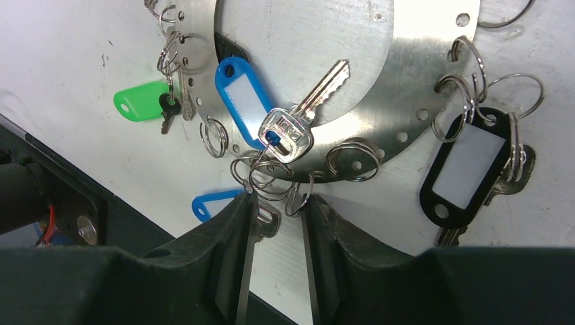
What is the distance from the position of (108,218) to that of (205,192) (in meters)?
0.131

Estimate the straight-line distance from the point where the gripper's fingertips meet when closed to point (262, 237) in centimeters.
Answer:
3.7

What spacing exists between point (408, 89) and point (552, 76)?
0.044m

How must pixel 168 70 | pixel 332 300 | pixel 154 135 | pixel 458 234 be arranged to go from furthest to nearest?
1. pixel 154 135
2. pixel 168 70
3. pixel 458 234
4. pixel 332 300

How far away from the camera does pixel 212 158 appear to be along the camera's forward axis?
0.178 meters

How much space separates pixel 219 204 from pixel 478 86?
0.470 feet

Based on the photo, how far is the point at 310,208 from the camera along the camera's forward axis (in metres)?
0.128

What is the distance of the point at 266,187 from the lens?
163 millimetres

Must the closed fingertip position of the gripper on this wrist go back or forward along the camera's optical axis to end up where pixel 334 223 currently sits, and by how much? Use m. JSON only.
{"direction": "back", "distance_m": 0.050}

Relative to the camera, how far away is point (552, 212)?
0.103m

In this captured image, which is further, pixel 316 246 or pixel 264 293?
pixel 264 293

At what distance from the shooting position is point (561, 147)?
0.098m

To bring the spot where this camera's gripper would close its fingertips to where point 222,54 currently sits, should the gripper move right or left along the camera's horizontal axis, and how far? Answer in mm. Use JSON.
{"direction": "left", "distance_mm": 29}

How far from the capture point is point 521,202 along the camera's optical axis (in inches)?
4.22

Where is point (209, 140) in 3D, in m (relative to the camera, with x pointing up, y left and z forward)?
(0.013, 0.045, 0.175)

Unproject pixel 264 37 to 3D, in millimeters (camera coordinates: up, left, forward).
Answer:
(59, 10, 140)

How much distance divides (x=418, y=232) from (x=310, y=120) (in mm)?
69

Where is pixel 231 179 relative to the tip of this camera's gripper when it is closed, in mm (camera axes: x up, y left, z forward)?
(8, 29, 26)

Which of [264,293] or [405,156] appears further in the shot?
[264,293]

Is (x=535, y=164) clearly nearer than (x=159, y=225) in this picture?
Yes

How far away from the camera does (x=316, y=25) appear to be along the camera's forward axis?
0.127 metres

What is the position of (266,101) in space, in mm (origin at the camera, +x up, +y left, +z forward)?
(29, 9, 141)

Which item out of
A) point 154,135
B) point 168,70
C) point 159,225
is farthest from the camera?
point 159,225

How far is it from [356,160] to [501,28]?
69mm

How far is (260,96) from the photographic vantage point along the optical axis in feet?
0.461

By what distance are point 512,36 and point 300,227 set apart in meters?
0.121

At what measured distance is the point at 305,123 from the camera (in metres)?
0.136
